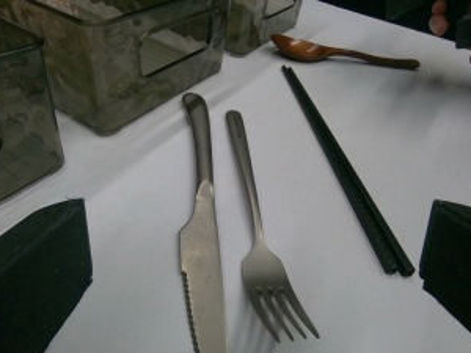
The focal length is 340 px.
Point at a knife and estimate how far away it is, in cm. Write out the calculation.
Location: (200, 248)
Edges: (180, 236), (218, 233)
Size in the image = sqrt((218 - 180)^2 + (236 - 233)^2) = 38 px
Actual size ≈ 2.1 cm
Distance = focal length * actual size / size in the image = 340 * 2.1 / 38 = 18.8 cm
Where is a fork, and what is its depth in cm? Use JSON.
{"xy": [267, 284], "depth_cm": 17.1}
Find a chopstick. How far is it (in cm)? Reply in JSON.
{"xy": [391, 256], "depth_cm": 19.4}
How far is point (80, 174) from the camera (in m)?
0.21
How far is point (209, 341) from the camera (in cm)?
14.9
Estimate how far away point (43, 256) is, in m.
0.07
